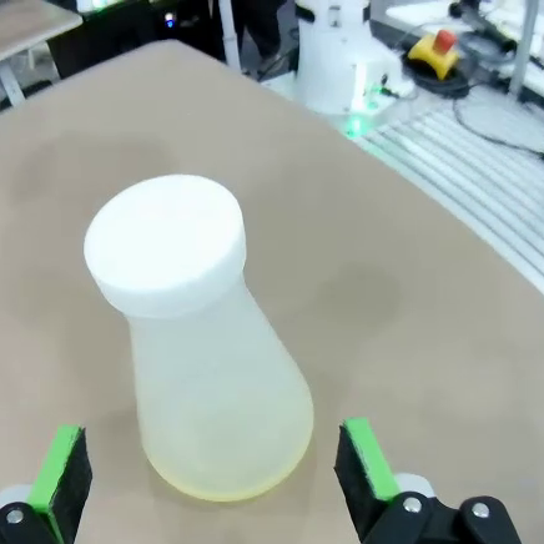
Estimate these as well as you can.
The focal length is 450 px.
Teleop here, how wide is the white cap located at [165, 242] so I can set the jaws?
(a) 1 centimeter
(b) 2 centimeters
(c) 5 centimeters

c

